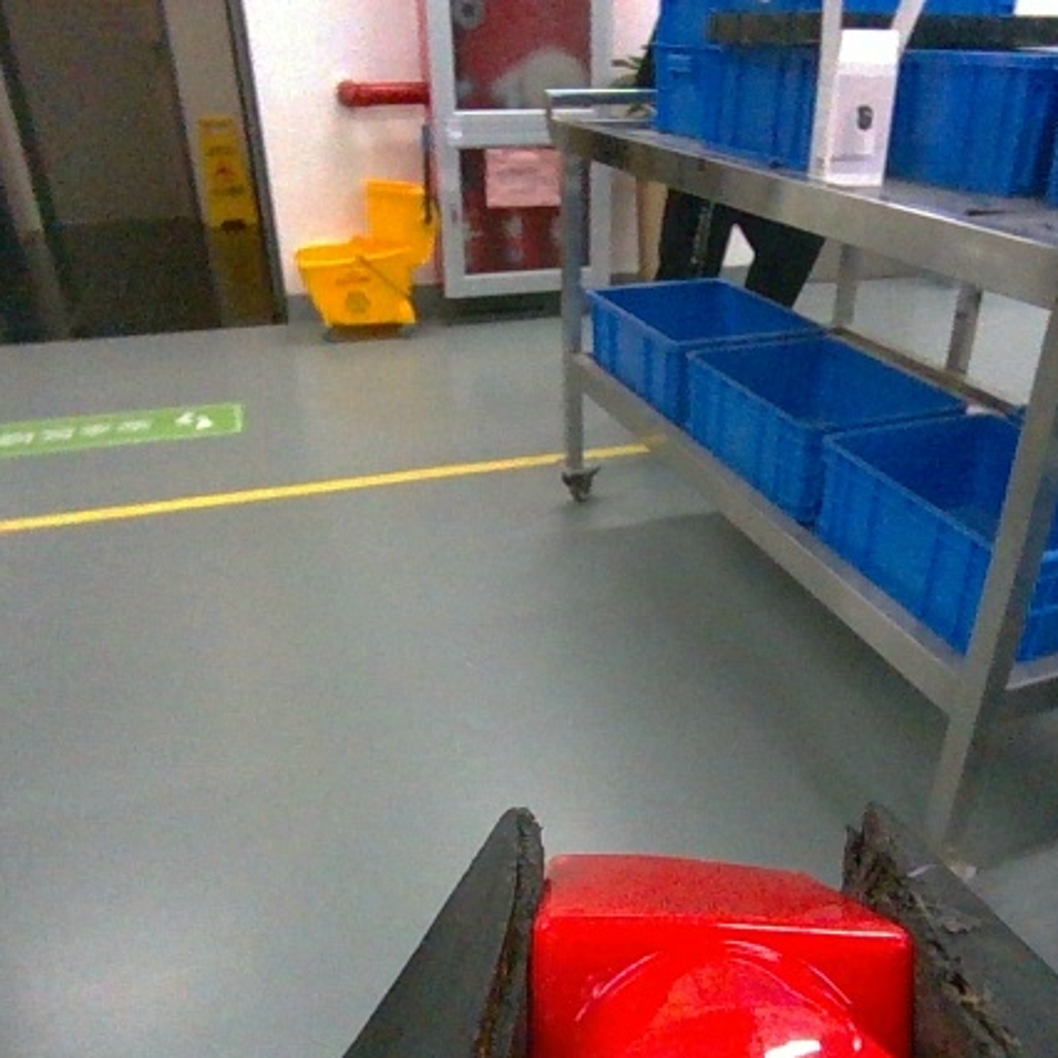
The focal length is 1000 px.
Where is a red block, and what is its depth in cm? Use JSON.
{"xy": [723, 997], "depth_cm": 7.2}
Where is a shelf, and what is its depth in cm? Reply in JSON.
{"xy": [1034, 262], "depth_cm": 99.3}
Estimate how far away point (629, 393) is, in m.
2.110
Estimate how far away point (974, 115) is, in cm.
137.0
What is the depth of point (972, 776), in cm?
126.0
